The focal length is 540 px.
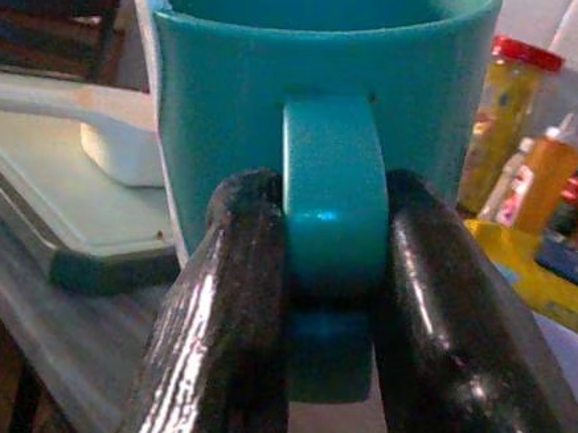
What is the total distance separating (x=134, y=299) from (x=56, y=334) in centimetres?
5.5

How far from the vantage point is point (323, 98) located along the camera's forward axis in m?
0.093

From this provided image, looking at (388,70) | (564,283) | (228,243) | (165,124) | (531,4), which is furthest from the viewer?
(531,4)

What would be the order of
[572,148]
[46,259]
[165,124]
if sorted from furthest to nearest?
1. [572,148]
2. [46,259]
3. [165,124]

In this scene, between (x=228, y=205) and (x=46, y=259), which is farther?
(x=46, y=259)

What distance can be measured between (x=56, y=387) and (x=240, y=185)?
0.674ft

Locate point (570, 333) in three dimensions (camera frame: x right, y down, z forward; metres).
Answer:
(0.170, 0.070, 0.330)

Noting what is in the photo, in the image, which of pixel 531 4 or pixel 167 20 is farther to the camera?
pixel 531 4

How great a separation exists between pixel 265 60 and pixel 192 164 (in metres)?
0.035

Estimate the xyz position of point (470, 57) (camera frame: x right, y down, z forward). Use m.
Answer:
(0.036, -0.032, 0.106)

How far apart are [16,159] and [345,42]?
0.358 meters

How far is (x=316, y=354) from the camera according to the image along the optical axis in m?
0.080

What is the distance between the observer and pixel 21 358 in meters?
0.262

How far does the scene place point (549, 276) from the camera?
440 mm

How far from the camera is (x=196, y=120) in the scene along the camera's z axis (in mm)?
109

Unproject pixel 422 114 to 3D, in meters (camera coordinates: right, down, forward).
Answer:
(0.026, -0.020, 0.104)

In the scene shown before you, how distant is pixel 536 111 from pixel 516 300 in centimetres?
73.8

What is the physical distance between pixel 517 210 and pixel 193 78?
1.785 ft

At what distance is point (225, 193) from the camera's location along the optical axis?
0.083 meters

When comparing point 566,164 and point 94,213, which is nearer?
point 94,213

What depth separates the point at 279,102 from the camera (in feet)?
0.316

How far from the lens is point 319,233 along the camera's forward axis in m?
0.071

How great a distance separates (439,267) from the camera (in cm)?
6.5
